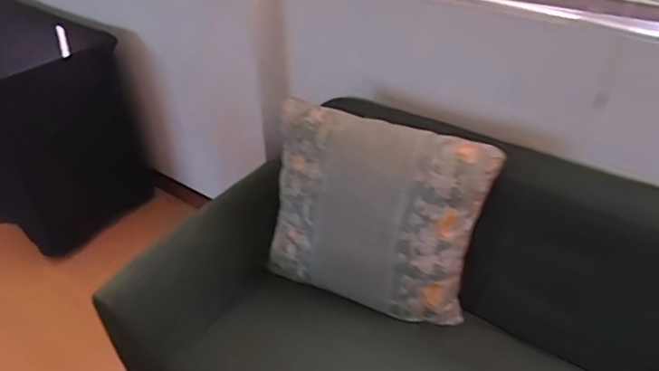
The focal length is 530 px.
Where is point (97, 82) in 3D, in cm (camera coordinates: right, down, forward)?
(-82.7, -36.6, 188.1)

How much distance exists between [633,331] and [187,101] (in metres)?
1.581

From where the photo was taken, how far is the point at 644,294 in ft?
3.698

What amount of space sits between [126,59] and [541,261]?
1.503 m

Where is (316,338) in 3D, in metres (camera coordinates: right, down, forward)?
(-0.028, 0.328, 1.130)

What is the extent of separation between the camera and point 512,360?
117.3 cm

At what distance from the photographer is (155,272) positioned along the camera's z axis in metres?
1.191

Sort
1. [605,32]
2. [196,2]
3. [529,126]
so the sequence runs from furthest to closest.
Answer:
[196,2] → [529,126] → [605,32]

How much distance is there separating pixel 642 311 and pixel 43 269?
198.4cm

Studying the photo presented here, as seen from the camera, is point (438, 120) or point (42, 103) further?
point (42, 103)

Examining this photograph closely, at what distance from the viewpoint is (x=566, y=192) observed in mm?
1132

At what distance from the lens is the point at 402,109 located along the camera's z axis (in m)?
1.400

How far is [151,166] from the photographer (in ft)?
7.068

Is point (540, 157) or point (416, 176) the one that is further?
point (540, 157)

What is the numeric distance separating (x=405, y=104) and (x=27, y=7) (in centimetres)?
155.8

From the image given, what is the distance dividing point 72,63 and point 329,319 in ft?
4.156

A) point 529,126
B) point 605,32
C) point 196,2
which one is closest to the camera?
point 605,32

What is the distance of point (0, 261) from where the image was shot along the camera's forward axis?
2038mm

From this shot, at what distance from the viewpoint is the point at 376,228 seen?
45.29 inches

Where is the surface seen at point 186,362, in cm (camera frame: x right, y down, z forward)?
(-30.8, 38.2, 114.0)

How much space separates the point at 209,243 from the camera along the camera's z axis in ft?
4.127

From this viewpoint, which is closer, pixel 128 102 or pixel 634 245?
pixel 634 245

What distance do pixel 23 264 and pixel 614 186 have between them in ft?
6.668
